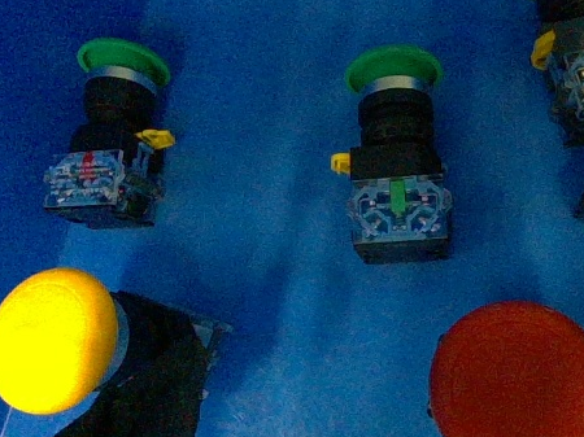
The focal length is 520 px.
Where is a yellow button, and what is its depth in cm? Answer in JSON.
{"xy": [52, 331], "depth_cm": 13.1}
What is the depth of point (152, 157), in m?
0.22
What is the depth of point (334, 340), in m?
0.19
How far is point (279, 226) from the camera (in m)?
0.21
